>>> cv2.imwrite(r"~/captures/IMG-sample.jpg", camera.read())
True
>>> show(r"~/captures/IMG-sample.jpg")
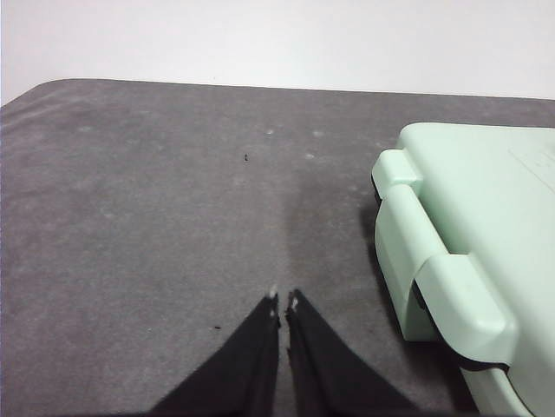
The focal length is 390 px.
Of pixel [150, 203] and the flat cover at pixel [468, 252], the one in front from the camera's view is the flat cover at pixel [468, 252].
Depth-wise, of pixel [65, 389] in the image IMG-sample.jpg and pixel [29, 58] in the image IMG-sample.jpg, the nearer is pixel [65, 389] in the image IMG-sample.jpg.
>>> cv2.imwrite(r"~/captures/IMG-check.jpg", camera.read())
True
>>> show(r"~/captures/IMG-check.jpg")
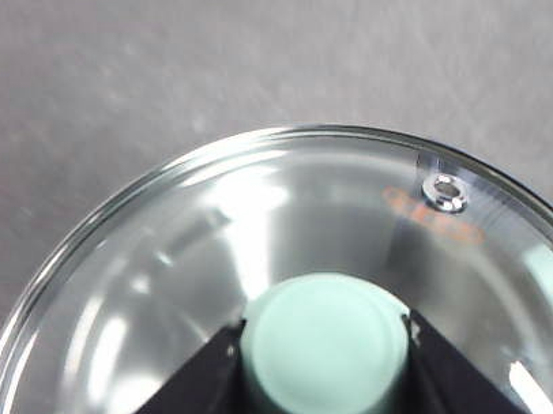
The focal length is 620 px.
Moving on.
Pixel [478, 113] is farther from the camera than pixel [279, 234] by 9.5 inches.
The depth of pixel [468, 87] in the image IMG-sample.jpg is 27.6 inches.
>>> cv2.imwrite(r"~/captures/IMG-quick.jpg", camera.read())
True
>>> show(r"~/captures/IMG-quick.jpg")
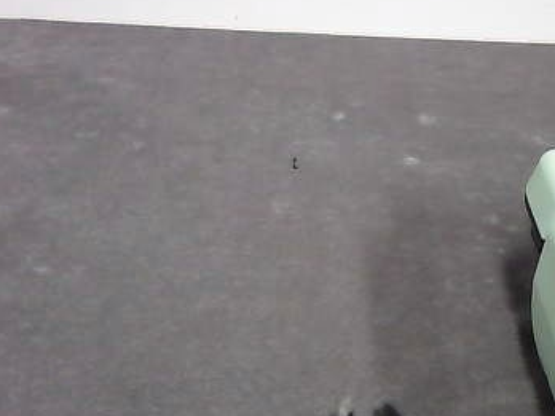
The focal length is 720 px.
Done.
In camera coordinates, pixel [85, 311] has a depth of 13.3 inches.
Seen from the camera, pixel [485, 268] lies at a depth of 14.1 inches.
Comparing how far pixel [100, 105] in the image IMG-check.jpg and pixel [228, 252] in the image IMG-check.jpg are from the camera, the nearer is pixel [228, 252] in the image IMG-check.jpg.
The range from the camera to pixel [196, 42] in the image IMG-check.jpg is 17.7 inches.
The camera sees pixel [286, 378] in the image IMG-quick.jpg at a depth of 11.6 inches.
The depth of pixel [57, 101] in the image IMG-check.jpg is 16.9 inches.
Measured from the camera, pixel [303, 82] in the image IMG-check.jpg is 16.9 inches away.
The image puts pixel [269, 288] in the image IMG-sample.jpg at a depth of 11.3 inches.
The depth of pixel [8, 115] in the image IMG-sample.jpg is 20.7 inches.
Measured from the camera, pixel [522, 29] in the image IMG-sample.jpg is 25.4 inches away.
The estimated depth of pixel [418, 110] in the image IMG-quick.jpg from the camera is 21.2 inches.
